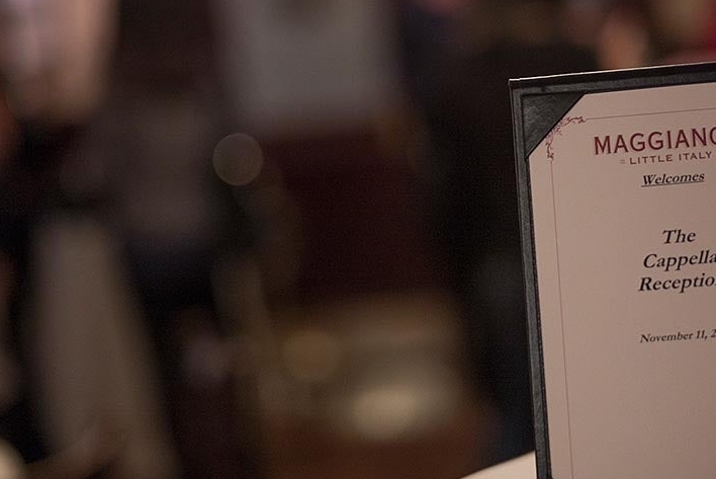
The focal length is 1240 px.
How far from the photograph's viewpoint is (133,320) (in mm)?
3892

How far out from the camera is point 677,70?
2.36 feet

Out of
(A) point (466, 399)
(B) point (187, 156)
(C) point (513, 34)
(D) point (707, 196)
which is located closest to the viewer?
(D) point (707, 196)

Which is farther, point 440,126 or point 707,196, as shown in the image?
point 440,126

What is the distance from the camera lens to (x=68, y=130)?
217 inches

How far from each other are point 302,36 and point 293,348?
1538mm

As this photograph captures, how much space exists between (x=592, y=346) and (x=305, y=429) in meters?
4.42

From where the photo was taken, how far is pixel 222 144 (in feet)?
12.3

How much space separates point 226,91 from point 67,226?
2.14 metres

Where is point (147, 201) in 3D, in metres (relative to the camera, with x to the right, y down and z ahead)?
(-0.63, -0.11, 3.70)

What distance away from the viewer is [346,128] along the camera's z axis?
614 centimetres

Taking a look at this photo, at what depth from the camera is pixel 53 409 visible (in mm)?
4157

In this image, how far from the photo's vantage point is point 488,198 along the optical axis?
9.39ft

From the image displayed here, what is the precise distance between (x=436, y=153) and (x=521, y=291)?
40 centimetres

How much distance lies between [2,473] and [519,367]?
1.31 m

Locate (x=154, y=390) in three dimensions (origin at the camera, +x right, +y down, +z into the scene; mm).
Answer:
(-633, 468, 3887)

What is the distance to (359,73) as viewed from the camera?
6153mm

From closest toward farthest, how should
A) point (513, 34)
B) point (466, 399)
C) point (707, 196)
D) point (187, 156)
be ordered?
1. point (707, 196)
2. point (513, 34)
3. point (187, 156)
4. point (466, 399)

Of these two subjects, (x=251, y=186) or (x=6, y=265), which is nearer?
(x=6, y=265)

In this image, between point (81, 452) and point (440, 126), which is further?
point (440, 126)

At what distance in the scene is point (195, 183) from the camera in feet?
12.1

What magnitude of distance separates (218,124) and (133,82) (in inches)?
11.1

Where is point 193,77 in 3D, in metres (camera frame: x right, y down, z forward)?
(-0.50, -0.49, 3.76)
